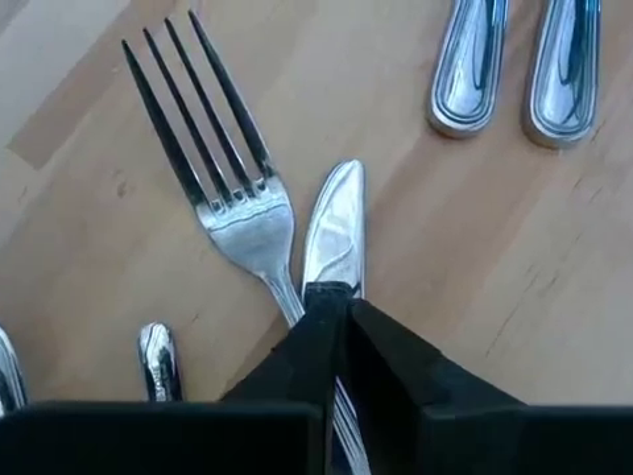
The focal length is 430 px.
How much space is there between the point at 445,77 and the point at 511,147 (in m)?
0.032

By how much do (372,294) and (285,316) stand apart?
28mm

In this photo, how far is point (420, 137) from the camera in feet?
0.472

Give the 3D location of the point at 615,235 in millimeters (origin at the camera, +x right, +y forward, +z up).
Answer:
(95, 142, 1)

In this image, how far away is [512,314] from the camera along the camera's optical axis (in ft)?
0.444

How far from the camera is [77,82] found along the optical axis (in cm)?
14.1

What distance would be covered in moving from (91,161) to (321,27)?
0.091 metres

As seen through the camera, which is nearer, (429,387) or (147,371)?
(429,387)

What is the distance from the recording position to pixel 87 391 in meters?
0.124

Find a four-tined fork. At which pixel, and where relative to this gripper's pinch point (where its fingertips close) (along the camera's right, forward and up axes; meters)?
(256,236), offset (-0.022, 0.021, 0.020)

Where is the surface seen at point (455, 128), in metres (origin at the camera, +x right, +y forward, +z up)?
(0.044, 0.141, 0.035)

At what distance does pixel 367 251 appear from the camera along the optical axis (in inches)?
5.34

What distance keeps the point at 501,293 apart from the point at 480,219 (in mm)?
24

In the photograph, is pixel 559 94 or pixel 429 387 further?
pixel 559 94

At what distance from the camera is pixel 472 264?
137mm

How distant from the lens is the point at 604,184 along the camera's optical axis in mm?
144

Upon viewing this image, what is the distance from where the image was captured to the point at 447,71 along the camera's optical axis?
145 millimetres

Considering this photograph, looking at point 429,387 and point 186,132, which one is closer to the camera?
point 429,387

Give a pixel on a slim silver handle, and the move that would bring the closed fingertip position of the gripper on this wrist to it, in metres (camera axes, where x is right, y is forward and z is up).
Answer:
[334, 231], offset (0.002, 0.022, 0.022)
